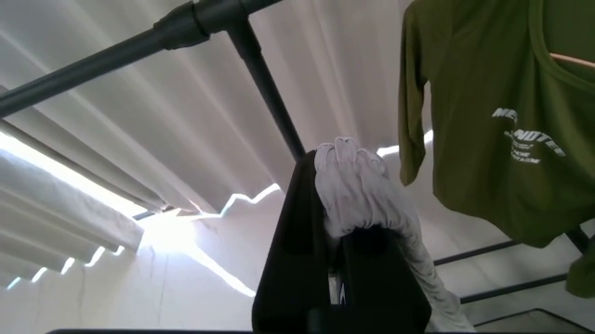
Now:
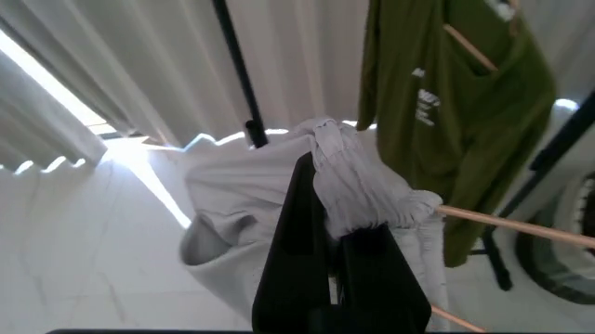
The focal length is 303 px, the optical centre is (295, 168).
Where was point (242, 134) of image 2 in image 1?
[276, 186]
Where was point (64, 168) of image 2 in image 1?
[106, 258]
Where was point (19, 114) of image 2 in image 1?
[55, 218]
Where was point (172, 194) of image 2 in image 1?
[219, 264]
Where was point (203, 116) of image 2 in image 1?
[233, 176]
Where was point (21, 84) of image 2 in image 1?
[52, 190]
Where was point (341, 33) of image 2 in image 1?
[363, 64]
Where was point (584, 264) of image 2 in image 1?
out of view
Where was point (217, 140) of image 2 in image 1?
[251, 198]
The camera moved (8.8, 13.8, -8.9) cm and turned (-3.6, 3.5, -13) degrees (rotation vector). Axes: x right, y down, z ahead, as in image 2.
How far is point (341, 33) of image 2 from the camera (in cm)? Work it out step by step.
Match in image 1: (363, 64)
Lens distortion: small
Without the rotation = (363, 64) rotated by (3.6, -3.5, 13) degrees = (369, 60)
Parallax in x = 369 - 341 = 28 px
Pixels from centre = 369 - 295 = 74 px
Depth = (focal length * move right - pixels from centre * move ahead) / parallax = (303 * 8.8 - 74 * (-8.9)) / 28 = (2666.4 - (-658.6)) / 28 = 3325 / 28 = 118.8 cm
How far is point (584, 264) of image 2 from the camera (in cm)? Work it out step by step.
Match in image 1: out of view, so can't triangulate
Depth ~ 74.5 cm
